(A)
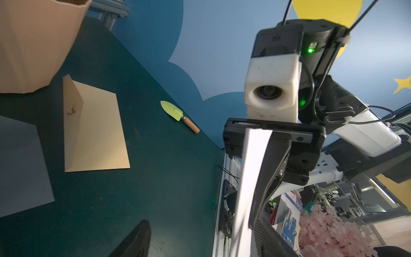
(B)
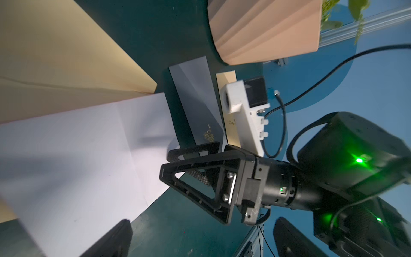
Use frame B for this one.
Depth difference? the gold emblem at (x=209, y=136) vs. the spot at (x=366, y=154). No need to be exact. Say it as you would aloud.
one hundred forty-four millimetres
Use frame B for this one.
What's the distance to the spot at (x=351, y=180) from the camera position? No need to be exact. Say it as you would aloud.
one hundred twenty-three millimetres
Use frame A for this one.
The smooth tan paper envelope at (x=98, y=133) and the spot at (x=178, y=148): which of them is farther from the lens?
the spot at (x=178, y=148)
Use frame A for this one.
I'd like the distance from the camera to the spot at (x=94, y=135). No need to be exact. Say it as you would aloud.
three hundred one millimetres
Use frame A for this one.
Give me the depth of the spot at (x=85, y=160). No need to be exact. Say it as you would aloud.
two hundred sixty-six millimetres
